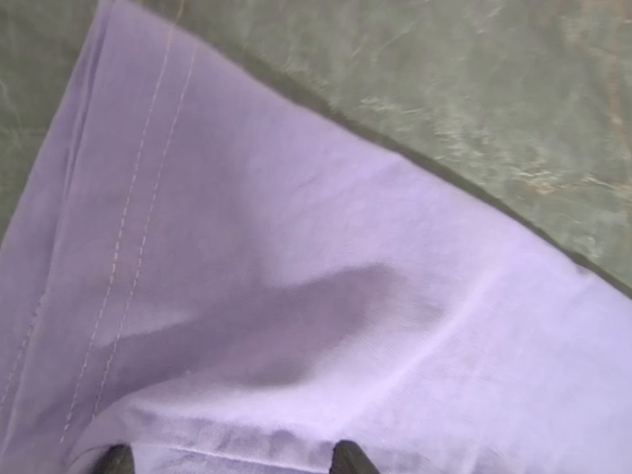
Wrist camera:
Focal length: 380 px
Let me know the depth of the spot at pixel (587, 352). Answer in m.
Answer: About 0.210 meters
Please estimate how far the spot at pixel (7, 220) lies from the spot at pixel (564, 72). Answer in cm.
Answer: About 21.2 centimeters
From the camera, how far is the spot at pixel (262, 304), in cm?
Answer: About 11.7 centimeters
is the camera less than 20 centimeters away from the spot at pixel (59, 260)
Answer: Yes
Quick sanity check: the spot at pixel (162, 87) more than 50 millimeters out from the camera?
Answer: Yes
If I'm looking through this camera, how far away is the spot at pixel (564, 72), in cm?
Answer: About 18.5 centimeters
